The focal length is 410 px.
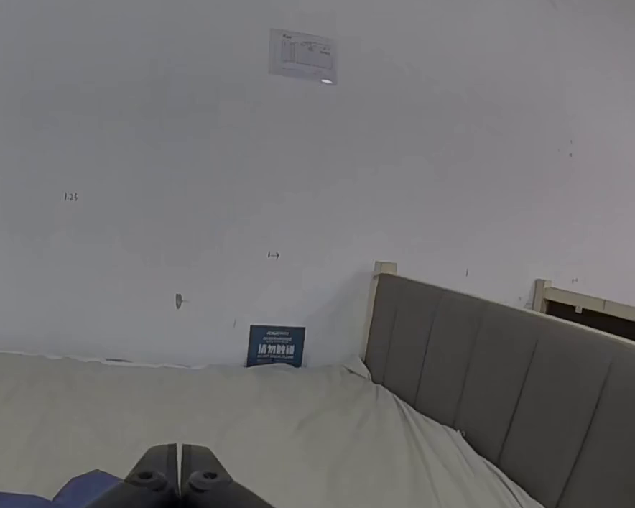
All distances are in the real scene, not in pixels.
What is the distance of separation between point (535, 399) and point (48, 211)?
4.043ft

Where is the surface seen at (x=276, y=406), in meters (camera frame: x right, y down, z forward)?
(-0.079, 0.340, 0.876)

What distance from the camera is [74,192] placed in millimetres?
992

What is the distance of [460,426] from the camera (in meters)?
0.758

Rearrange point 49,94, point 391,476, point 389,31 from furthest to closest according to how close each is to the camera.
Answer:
point 389,31 → point 49,94 → point 391,476

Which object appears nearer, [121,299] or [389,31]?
[121,299]

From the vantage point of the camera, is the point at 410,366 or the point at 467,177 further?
the point at 467,177

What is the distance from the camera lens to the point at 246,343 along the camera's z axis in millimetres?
1204

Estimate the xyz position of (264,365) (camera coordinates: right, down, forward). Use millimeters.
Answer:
(-150, 336, 1198)

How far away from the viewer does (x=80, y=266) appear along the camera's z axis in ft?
3.315

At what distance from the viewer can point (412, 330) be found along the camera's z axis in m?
1.013

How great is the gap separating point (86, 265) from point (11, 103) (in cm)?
55.3

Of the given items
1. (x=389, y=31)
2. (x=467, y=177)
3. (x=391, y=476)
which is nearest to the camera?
(x=391, y=476)

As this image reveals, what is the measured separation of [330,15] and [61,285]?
1.220m

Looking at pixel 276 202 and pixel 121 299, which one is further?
pixel 276 202

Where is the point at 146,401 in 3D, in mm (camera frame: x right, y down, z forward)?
(-358, 324, 787)

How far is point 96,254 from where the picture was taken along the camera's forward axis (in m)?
1.027

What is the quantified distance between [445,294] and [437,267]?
530mm

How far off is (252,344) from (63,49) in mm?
1075

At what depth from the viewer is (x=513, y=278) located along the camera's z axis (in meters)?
1.578

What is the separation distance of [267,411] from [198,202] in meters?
0.614

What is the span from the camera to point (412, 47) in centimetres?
135.6

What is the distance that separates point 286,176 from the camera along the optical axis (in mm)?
1215
